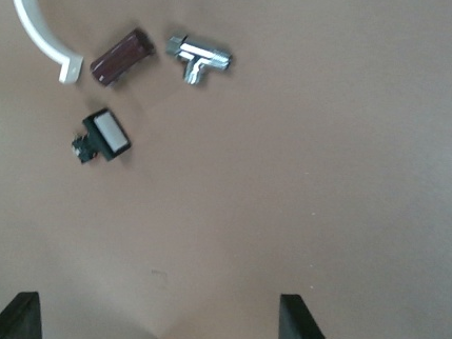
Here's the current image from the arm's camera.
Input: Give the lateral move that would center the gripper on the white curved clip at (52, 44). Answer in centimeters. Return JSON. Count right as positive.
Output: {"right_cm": -12.8}
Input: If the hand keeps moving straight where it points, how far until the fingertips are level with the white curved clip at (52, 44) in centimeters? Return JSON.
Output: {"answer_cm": 27.2}
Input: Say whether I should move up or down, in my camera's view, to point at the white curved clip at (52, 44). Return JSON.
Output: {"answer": "up"}
